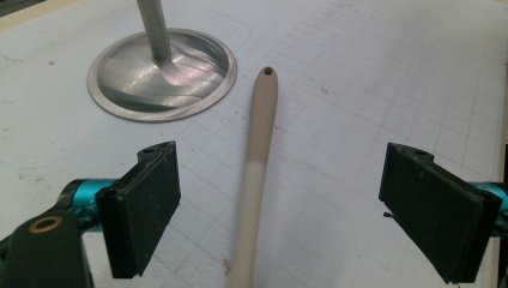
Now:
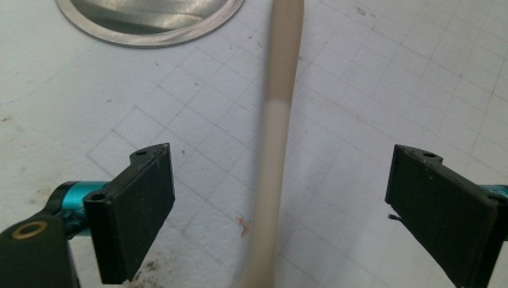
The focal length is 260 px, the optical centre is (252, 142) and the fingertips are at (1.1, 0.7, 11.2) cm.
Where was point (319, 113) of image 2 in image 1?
[291, 171]
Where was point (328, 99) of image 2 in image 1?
[299, 159]
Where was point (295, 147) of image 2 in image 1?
[271, 198]
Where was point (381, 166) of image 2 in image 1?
[344, 213]
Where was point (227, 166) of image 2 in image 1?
[214, 215]
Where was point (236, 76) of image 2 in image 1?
[224, 142]
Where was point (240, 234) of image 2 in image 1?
[223, 274]
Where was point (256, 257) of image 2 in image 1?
out of view
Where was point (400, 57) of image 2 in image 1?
[357, 125]
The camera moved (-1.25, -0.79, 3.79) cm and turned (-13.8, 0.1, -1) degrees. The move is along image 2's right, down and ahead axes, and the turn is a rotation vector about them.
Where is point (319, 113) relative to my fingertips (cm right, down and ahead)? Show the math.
Match in image 1: (291, 171)
Lens distortion: small
Without the rotation = (291, 171) rotated by (13.8, -0.1, 1) degrees = (291, 109)
Parallax in x = 291 − 319 = -28 px
Pixels from centre = 291 − 252 = 39 px
Depth = (focal length × move right − pixels from centre × move ahead) ÷ parallax = (260 × (-1.25) − 39 × 3.79) ÷ (-28) = (-325 − 147.81) ÷ (-28) = -472.81 ÷ (-28) = 16.9 cm
Right of the camera = (x − centre x) × depth ÷ focal length = (319 − 252) × 16.9 ÷ 260 = 4.4 cm
Down from the camera = (y − centre y) × depth ÷ focal length = (113 − 142) × 16.9 ÷ 260 = -1.9 cm
From the fingertips = (right, down, depth) − fingertips = (4.4, -1.9, 16.9) − (1.1, 0.7, 11.2) = (3.3, -2.6, 5.7) cm
If I closed now, would that point be between the fingertips? no
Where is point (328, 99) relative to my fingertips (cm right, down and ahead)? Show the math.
Match in image 1: (299, 159)
Lens distortion: small
Without the rotation = (299, 159) rotated by (13.8, -0.1, 1) degrees = (299, 97)
Parallax in x = 299 − 328 = -29 px
Pixels from centre = 299 − 252 = 47 px
Depth = (focal length × move right − pixels from centre × move ahead) ÷ parallax = (260 × (-1.25) − 47 × 3.79) ÷ (-29) = (-325 − 178.13) ÷ (-29) = -503.13 ÷ (-29) = 17.3 cm
Right of the camera = (x − centre x) × depth ÷ focal length = (328 − 252) × 17.3 ÷ 260 = 5.1 cm
Down from the camera = (y − centre y) × depth ÷ focal length = (99 − 142) × 17.3 ÷ 260 = -2.9 cm
From the fingertips = (right, down, depth) − fingertips = (5.1, -2.9, 17.3) − (1.1, 0.7, 11.2) = (4.0, -3.6, 6.1) cm
If I closed now, would that point be between the fingertips? no
